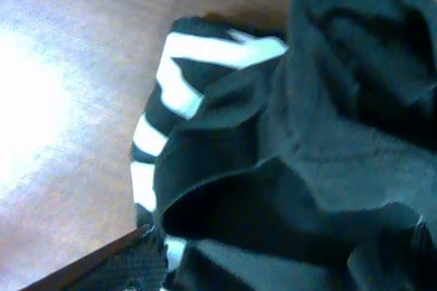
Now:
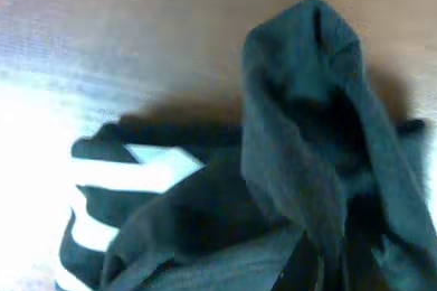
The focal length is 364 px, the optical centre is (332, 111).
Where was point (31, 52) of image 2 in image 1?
out of view
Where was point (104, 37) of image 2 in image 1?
out of view
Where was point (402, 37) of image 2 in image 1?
out of view
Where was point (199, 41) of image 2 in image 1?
out of view
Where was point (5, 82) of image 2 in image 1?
out of view
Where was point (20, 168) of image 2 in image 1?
[103, 46]
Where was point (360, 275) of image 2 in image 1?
on the gripper
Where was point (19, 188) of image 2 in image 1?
[98, 65]
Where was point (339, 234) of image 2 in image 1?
on the gripper
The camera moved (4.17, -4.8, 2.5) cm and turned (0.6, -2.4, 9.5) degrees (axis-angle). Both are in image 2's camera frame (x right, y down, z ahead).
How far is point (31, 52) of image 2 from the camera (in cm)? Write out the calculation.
In image 1: out of view, so can't triangulate
Depth ≈ 19.2 cm
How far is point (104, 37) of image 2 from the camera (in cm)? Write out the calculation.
In image 1: out of view, so can't triangulate
Depth ≈ 19.1 cm
